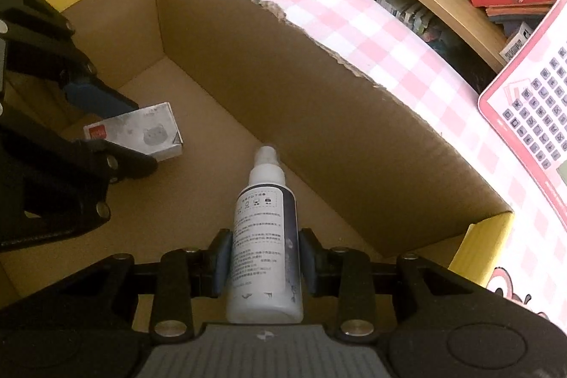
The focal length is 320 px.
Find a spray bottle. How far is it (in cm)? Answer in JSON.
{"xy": [266, 235], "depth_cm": 12.7}
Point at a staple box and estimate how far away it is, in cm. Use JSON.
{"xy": [138, 133], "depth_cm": 17.0}
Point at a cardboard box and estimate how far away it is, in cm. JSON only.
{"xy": [317, 116], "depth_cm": 15.3}
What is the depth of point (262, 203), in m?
0.142
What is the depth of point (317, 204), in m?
0.207
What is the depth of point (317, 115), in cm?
15.2
